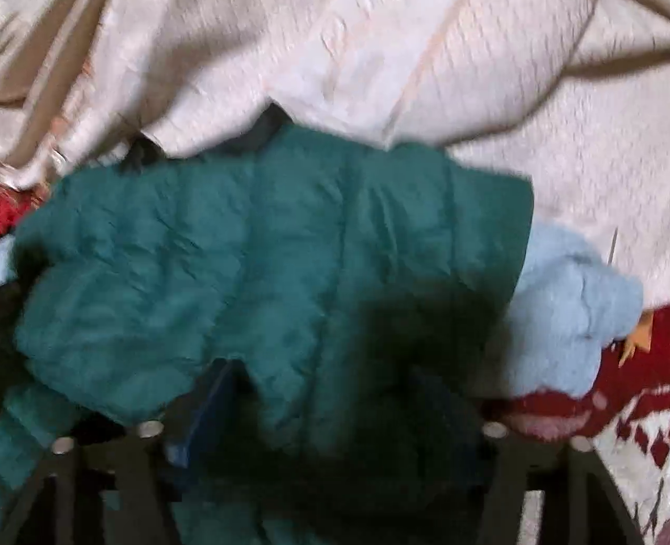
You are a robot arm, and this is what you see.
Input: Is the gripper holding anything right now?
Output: The fingers are right over the green padded fabric, but it's too dark and blurry between them to tell whether they are gripping it.
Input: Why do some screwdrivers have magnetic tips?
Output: A magnetic tip holds a steel screw in place, so it is less likely to fall off while you line it up.
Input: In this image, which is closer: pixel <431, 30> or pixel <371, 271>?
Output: Pixel <371, 271>
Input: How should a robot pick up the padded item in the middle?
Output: It should pinch a fold of the soft fabric gently and lift slowly, so that the fabric doesn't snag or drag other things along.
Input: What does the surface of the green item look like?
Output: It looks puffy and quilted, with stitched lines dividing it into padded sections.
